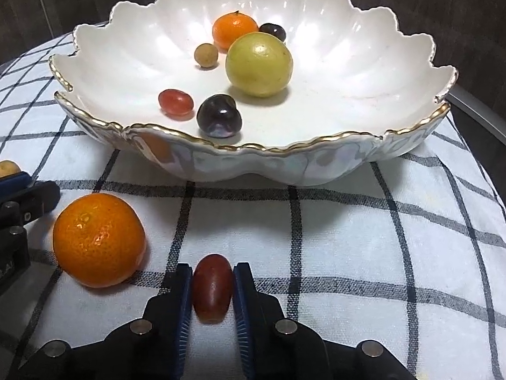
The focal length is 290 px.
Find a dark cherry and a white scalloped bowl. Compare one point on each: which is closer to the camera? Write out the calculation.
Dark cherry: at (219, 117), depth ≈ 16.3 cm
White scalloped bowl: at (364, 94), depth ≈ 19.7 cm
Depths: 16.3 < 19.7
Closer: dark cherry
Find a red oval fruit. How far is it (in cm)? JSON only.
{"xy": [211, 282], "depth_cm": 11.5}
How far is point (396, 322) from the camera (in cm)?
10.4
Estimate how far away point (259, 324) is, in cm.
8.3
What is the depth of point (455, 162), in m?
0.155
